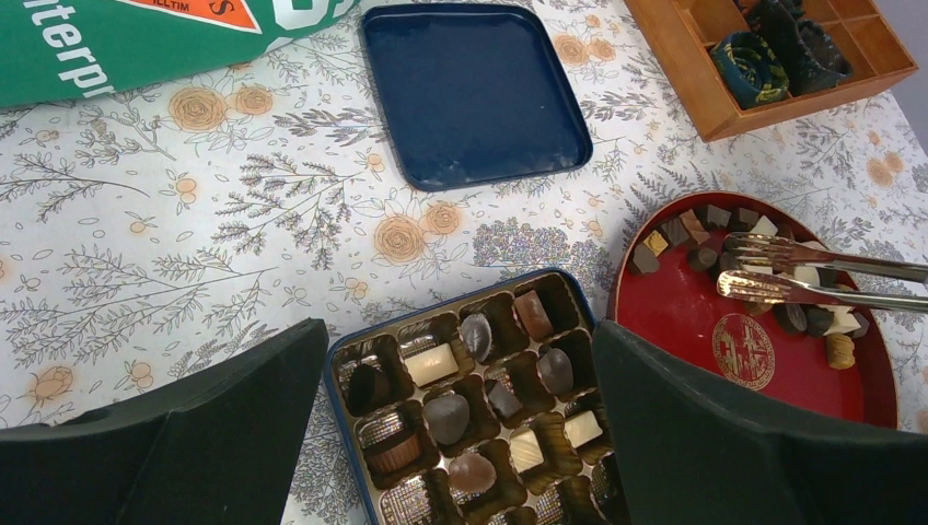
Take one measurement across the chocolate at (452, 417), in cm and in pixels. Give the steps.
True span ≈ 3.0 cm
Edge pixels: (427, 427), (470, 411)
Span in the image = √((470 − 427)² + (427 − 411)²) = 46 px
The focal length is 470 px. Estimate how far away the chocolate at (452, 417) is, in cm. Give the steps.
Distance = focal length × true span ÷ span in the image = 470 × 3.0 ÷ 46 = 30.7 cm
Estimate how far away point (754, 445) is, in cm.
6.7
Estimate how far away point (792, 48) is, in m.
0.475
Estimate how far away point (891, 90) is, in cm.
64.5
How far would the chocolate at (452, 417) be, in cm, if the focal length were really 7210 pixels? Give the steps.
Distance = focal length × true span ÷ span in the image = 7210 × 3.0 ÷ 46 = 470.2 cm
